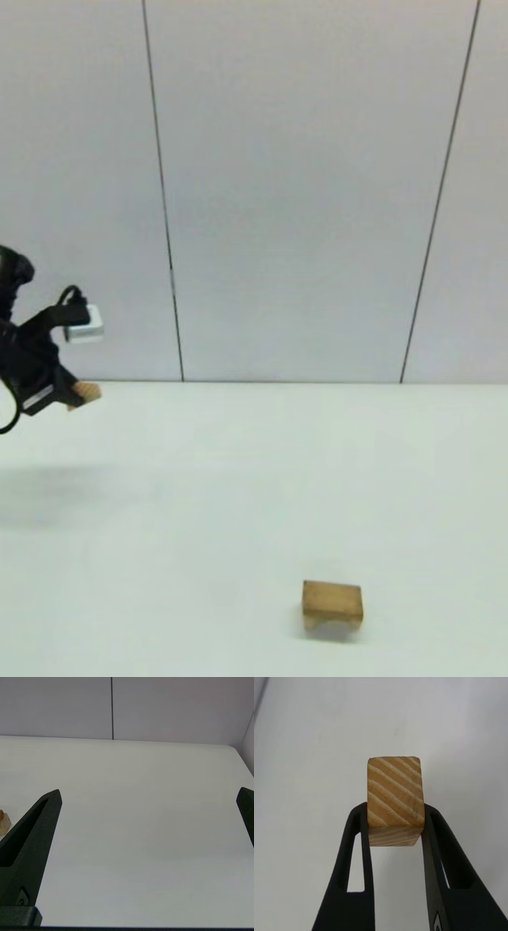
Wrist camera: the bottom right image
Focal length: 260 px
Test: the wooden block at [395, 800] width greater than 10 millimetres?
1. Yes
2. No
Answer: 1. Yes
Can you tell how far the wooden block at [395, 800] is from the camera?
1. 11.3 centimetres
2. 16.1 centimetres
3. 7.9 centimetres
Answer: 1. 11.3 centimetres
